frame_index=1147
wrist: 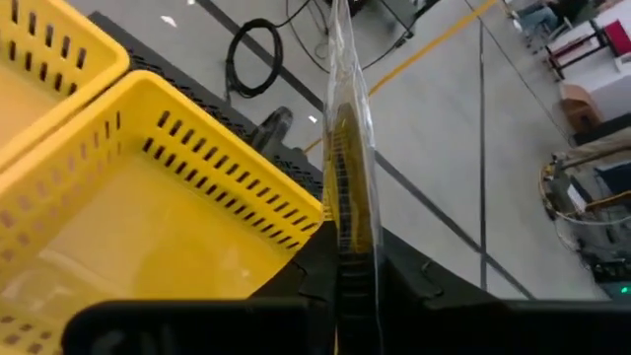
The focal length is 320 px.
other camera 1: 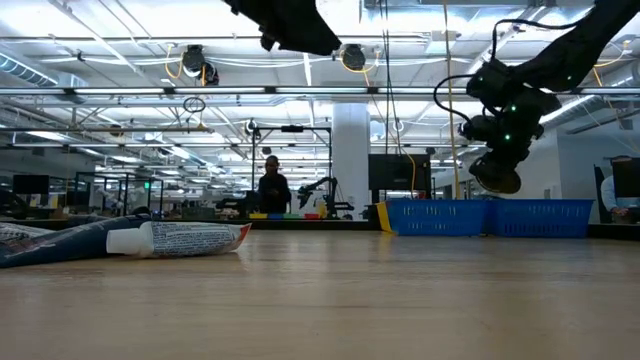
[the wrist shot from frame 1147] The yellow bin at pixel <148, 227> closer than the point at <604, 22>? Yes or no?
Yes
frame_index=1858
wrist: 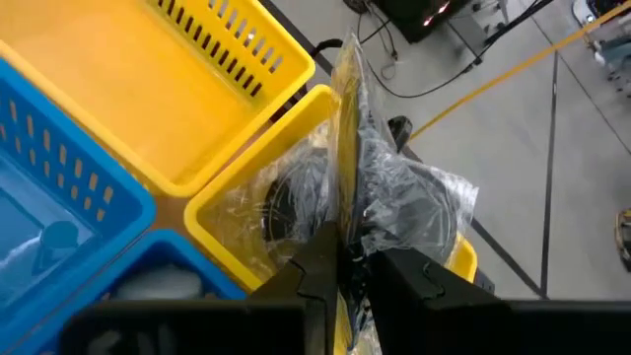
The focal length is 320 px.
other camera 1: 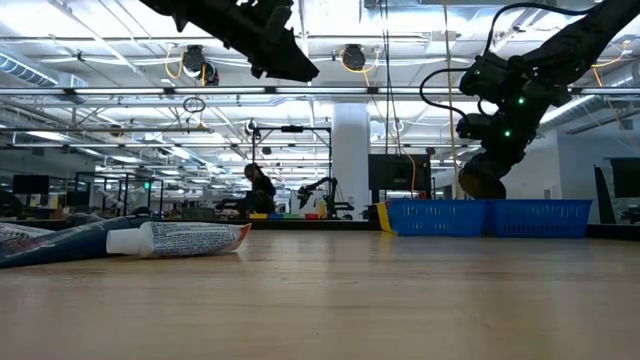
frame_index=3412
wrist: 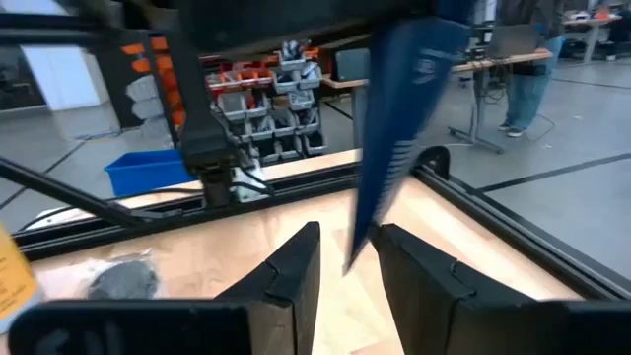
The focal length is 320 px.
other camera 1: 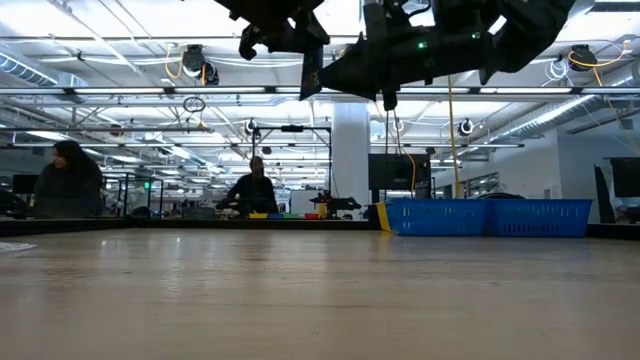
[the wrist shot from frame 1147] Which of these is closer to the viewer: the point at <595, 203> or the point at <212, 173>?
The point at <212, 173> is closer.
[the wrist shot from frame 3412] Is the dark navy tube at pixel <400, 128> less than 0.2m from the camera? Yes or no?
Yes
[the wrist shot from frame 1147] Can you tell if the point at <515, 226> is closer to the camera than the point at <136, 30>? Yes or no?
No
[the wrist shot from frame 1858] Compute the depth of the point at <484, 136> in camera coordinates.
The point at <484, 136> sits about 2.15m away.
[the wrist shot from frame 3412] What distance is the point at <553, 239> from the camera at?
1.66m from the camera.
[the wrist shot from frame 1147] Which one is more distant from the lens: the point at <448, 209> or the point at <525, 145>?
It's the point at <525, 145>.
